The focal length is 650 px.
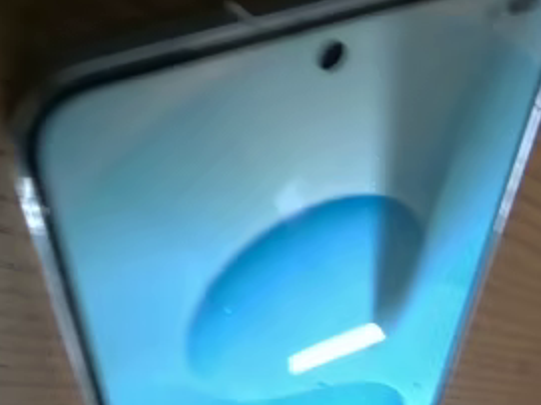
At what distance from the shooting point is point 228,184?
0.249 ft

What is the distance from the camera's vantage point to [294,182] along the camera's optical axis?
0.08 meters

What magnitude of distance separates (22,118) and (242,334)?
0.154 feet

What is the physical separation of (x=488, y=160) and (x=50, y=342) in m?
0.07

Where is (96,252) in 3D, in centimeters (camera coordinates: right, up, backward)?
(-2.0, -0.6, -7.3)

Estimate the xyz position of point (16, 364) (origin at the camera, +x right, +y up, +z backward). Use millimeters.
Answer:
(-35, -22, -85)

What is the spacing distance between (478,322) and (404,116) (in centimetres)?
8.0

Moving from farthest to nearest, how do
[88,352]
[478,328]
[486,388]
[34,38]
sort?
[486,388] > [478,328] > [88,352] > [34,38]

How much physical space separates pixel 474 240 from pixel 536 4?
3.8 cm

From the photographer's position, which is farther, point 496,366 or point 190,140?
point 496,366

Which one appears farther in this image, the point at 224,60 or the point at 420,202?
the point at 420,202

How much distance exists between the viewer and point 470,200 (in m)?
0.10

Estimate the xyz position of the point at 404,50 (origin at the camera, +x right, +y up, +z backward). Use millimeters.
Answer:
(15, 17, -78)

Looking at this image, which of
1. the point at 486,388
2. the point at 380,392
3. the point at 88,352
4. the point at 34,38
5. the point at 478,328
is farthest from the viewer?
the point at 486,388

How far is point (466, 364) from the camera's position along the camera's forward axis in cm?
16.0

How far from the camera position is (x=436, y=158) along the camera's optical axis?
0.301 ft

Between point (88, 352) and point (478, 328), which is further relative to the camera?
point (478, 328)

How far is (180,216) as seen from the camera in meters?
0.07

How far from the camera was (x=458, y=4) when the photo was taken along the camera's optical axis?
0.08 meters

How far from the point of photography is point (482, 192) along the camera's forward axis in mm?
102

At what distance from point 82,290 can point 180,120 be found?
24 mm

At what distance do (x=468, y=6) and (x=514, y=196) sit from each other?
56 mm

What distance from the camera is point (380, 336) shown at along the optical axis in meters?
0.11
